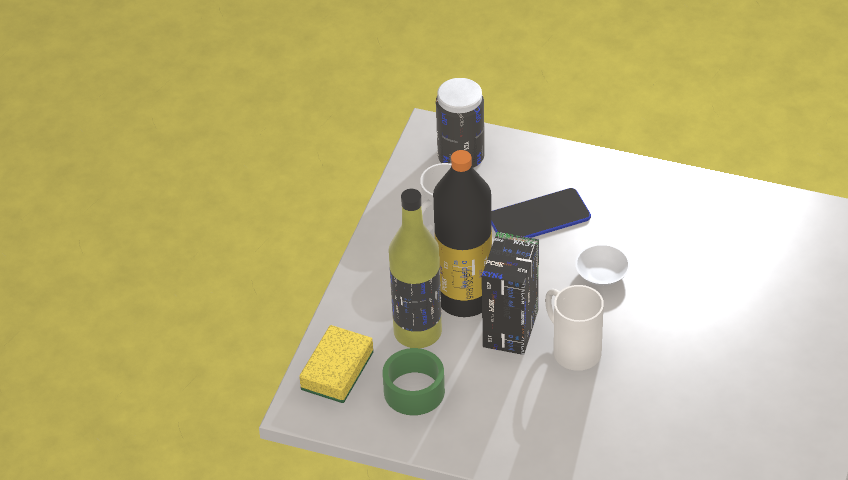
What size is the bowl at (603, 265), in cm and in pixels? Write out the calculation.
Actual size ~ 8.6 cm
Edge pixels: (575, 265), (629, 265)
Size in the image = 629 - 575 = 54 px
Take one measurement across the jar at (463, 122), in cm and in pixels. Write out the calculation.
Actual size ~ 7.7 cm
Edge pixels: (436, 123), (483, 122)
Size in the image = sqrt((483 - 436)**2 + (123 - 122)**2) = 47 px
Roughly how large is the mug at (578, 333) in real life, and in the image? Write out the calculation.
Actual size ~ 13.0 cm
Edge pixels: (571, 286), (585, 369)
Size in the image = sqrt((585 - 571)**2 + (369 - 286)**2) = 84 px
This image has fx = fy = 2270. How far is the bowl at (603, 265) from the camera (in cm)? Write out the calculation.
Depth = focal length * actual size / size in the image = 2270 * 8.6 / 54 = 361.5 cm
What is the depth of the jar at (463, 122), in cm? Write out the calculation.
Depth = focal length * actual size / size in the image = 2270 * 7.7 / 47 = 371.9 cm
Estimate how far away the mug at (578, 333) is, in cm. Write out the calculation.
Depth = focal length * actual size / size in the image = 2270 * 13.0 / 84 = 351.3 cm
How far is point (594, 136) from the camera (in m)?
5.036
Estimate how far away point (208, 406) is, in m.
4.541
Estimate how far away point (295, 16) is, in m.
5.343
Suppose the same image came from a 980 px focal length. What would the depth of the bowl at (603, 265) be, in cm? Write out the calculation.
Depth = focal length * actual size / size in the image = 980 * 8.6 / 54 = 156.1 cm
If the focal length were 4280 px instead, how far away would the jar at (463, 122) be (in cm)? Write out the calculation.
Depth = focal length * actual size / size in the image = 4280 * 7.7 / 47 = 701.2 cm
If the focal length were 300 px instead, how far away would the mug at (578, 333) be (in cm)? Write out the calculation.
Depth = focal length * actual size / size in the image = 300 * 13.0 / 84 = 46.4 cm
